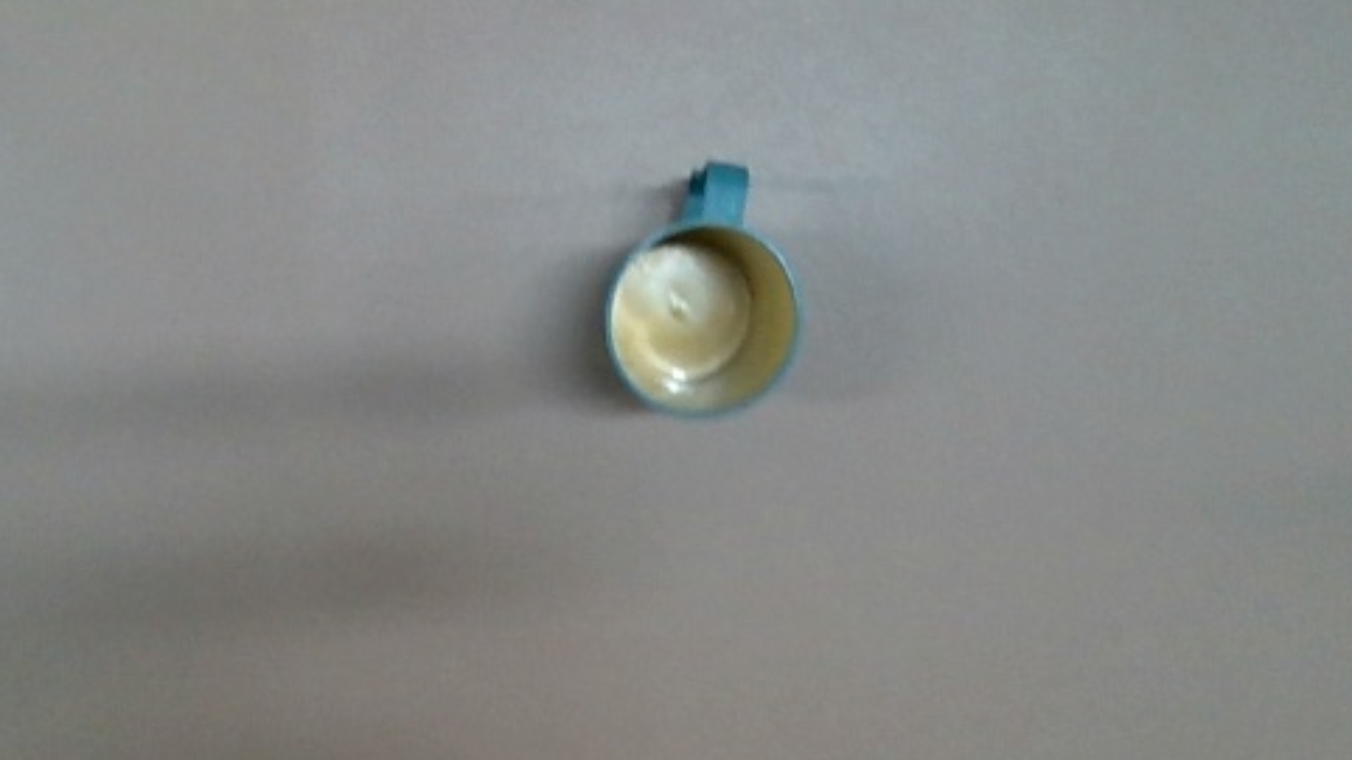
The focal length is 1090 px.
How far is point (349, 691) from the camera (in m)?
0.583
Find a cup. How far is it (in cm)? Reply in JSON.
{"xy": [702, 301], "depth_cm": 54.0}
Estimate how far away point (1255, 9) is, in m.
0.515
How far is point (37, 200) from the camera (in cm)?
54.1
